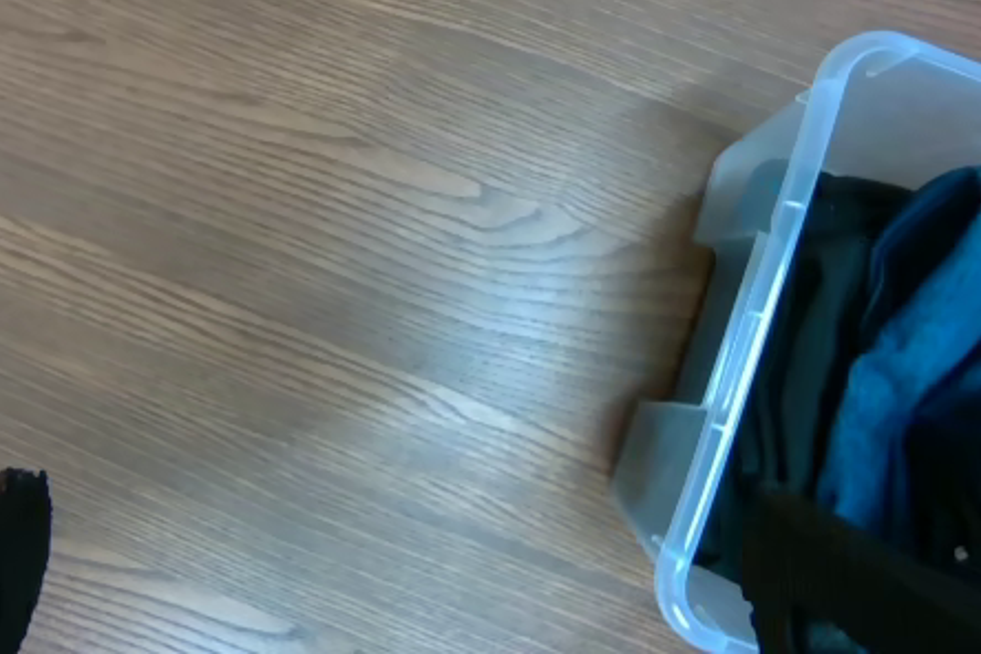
quick check: the container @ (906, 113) left or right of the tool tip Answer: right
How far must I push the gripper forward so the fingertips line up with the container (centimetres)? No need to be exact. Answer: 28cm
from the fingertips, is the black garment @ (814, 336) under 46cm away
Answer yes or no. Answer: yes
